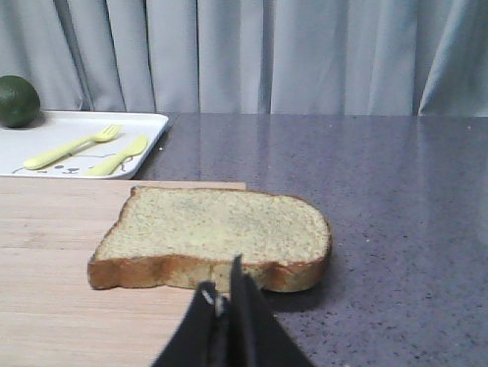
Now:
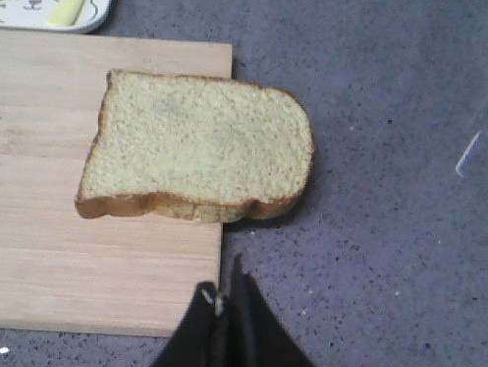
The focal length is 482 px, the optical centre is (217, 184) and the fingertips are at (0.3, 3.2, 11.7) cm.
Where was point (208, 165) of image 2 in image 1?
[225, 239]
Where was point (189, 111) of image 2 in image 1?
[206, 207]
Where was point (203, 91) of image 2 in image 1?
[219, 197]
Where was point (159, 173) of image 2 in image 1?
[175, 243]
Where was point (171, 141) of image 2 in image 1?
[188, 224]
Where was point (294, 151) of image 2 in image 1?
[310, 233]
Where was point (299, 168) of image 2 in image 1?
[317, 244]
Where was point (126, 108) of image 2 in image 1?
[146, 207]
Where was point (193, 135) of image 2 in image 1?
[210, 221]
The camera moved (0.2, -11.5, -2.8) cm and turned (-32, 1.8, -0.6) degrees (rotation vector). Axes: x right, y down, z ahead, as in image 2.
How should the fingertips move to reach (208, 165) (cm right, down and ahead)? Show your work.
Match in image 1: (225, 239)
Lens distortion: small
Without the rotation = (225, 239) rotated by (32, -1.8, 0.6) degrees = (210, -46)
Shift in y = -46 − 165 = -211 px
Pixels from centre = -46 − 184 = -230 px
Depth = (focal length × move down − pixels from centre × move ahead) ÷ shift = (482 × (-11.5) − (-230) × (-2.8)) ÷ (-211) = (-5543 − 644) ÷ (-211) = -6187 ÷ (-211) = 29.3 cm
Right of the camera = (x − centre x) × depth ÷ focal length = (208 − 217) × 29.3 ÷ 482 = -0.5 cm
Down from the camera = (y − centre y) × depth ÷ focal length = (165 − 184) × 29.3 ÷ 482 = -1.2 cm
Offset = (right, down, depth) − fingertips = (-0.5, -1.2, 29.3) − (0.3, 3.2, 11.7) = (-0.8, -4.4, 17.6) cm
If I closed now, would that point be between the fingertips? no
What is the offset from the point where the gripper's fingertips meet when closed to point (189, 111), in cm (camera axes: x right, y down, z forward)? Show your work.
Match in image 1: (206, 207)
Lens distortion: small
Without the rotation = (206, 207) rotated by (32, -1.8, 0.6) degrees = (189, -87)
Shift in y = -87 − 111 = -198 px
Pixels from centre = -87 − 184 = -271 px
Depth = (focal length × move down − pixels from centre × move ahead) ÷ shift = (482 × (-11.5) − (-271) × (-2.8)) ÷ (-198) = (-5543 − 758.8) ÷ (-198) = -6301.8 ÷ (-198) = 31.8 cm
Right of the camera = (x − centre x) × depth ÷ focal length = (189 − 217) × 31.8 ÷ 482 = -1.8 cm
Down from the camera = (y − centre y) × depth ÷ focal length = (111 − 184) × 31.8 ÷ 482 = -4.8 cm
Offset = (right, down, depth) − fingertips = (-1.8, -4.8, 31.8) − (0.3, 3.2, 11.7) = (-2.1, -8.0, 20.1) cm
If I closed now, would that point be between the fingertips? no
